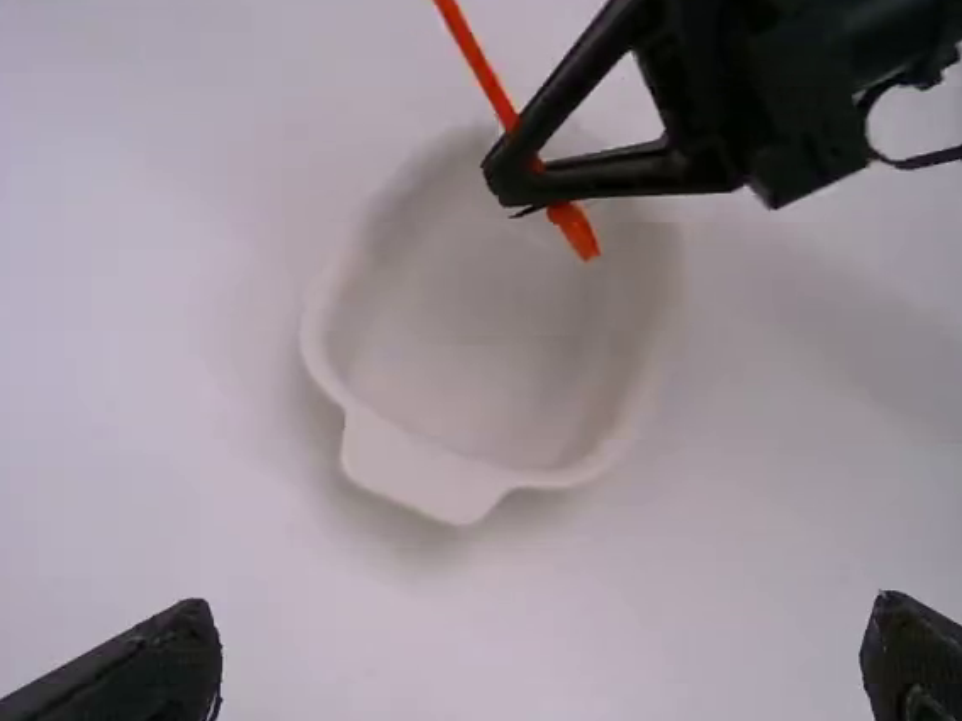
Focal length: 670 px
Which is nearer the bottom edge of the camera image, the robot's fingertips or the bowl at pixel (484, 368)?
the robot's fingertips

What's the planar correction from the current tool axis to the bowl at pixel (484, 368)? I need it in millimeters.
27mm to the left, then 54mm down

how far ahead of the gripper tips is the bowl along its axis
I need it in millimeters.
approximately 212mm

